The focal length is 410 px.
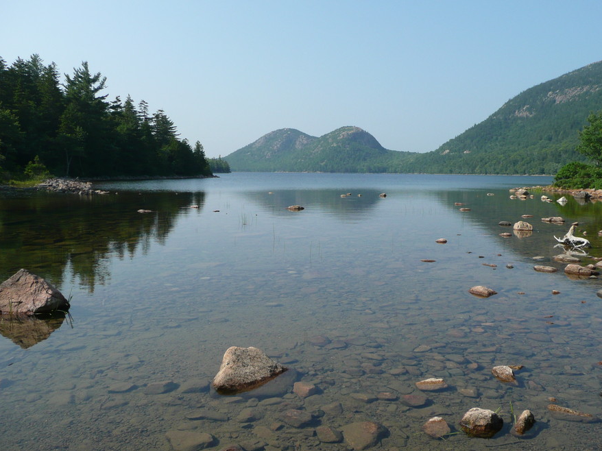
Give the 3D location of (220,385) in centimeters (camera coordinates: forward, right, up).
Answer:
(764, -146, -292)

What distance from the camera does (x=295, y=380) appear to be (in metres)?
7.95

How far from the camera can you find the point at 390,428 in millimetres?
6460

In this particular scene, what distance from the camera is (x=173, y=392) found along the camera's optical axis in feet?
24.9

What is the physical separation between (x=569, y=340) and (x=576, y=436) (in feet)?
13.7

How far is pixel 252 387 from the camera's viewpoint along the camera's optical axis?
25.3 ft

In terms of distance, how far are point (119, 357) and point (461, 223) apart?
101 ft

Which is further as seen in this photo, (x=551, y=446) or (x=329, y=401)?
(x=329, y=401)

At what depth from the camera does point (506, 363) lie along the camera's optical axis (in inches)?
335

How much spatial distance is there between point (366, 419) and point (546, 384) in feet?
12.0

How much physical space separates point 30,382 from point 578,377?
34.2ft

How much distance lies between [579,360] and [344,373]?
5.02 m

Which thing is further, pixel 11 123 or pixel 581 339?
pixel 11 123

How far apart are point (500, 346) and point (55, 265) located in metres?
16.7

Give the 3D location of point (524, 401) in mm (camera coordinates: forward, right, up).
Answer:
(7048, 3883, -3048)

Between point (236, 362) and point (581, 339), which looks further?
point (581, 339)

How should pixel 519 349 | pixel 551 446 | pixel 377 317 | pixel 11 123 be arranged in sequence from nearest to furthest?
pixel 551 446
pixel 519 349
pixel 377 317
pixel 11 123

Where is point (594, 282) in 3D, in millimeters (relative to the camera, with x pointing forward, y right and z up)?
(14650, 10669, -2055)

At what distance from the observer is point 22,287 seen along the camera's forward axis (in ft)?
40.1

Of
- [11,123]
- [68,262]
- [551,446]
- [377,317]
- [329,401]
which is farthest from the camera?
[11,123]

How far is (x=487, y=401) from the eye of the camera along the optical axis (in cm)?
708

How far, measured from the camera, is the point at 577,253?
64.3 feet

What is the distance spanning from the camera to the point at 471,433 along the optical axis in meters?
6.17
